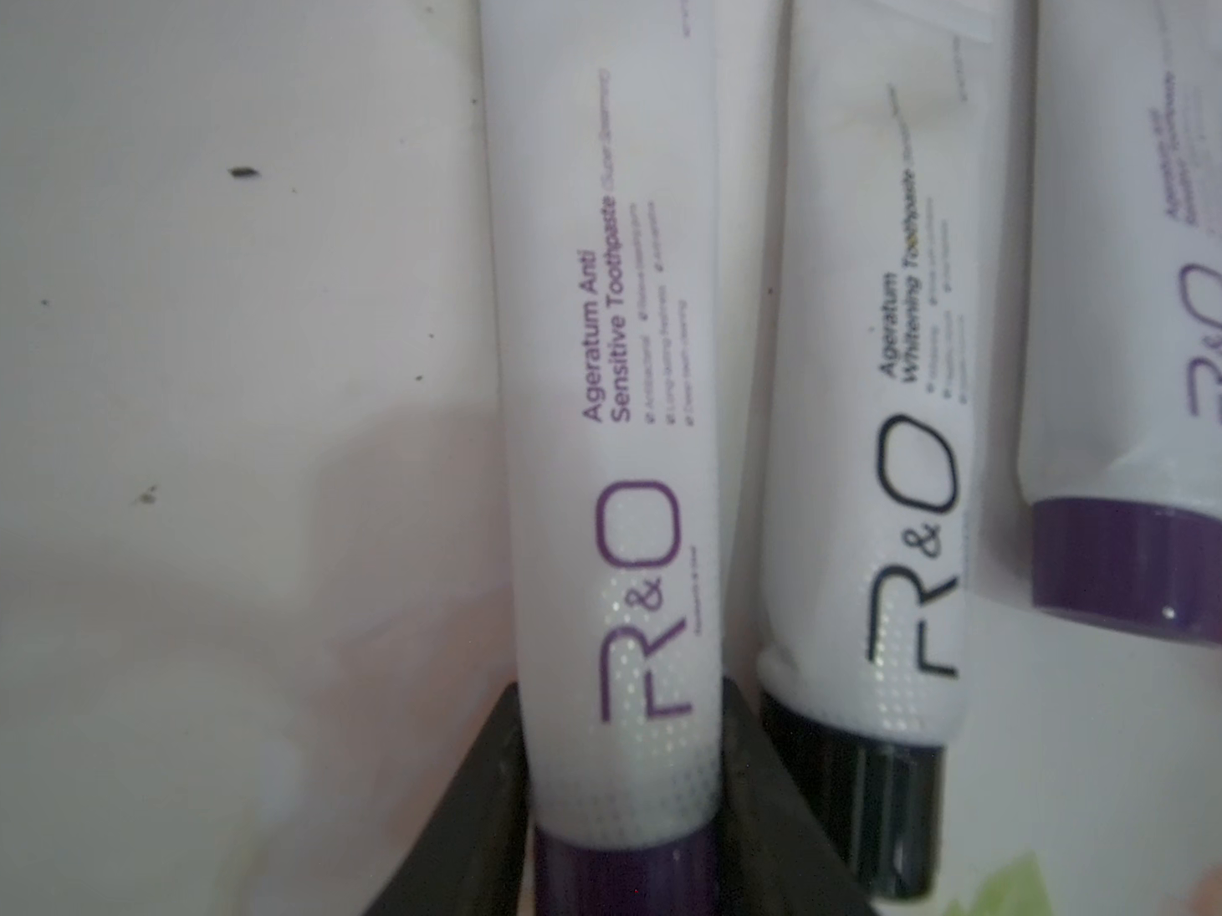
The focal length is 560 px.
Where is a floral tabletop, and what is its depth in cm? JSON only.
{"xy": [100, 347], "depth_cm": 9.1}
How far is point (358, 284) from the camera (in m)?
0.098
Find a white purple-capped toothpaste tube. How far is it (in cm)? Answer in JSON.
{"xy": [605, 303], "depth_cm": 8.5}
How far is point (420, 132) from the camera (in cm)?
10.2
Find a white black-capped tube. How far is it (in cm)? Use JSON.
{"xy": [874, 478], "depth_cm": 8.8}
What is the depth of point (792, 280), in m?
0.103
